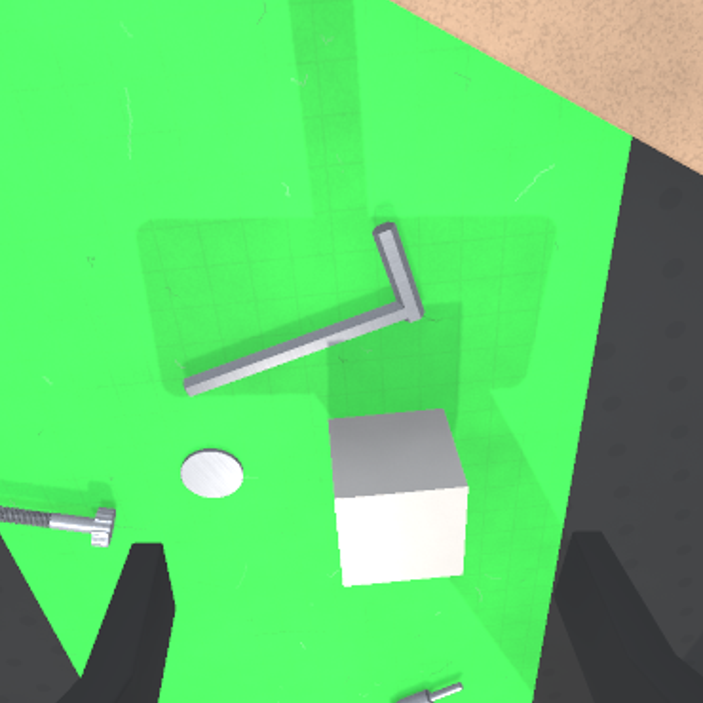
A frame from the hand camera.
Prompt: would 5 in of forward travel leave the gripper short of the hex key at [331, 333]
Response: No

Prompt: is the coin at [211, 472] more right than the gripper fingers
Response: No

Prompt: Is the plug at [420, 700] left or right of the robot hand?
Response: right

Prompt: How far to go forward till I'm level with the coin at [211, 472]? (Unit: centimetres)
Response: 10.5

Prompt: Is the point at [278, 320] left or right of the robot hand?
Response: left

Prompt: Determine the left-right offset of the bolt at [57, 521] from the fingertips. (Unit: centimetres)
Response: 10.3 left

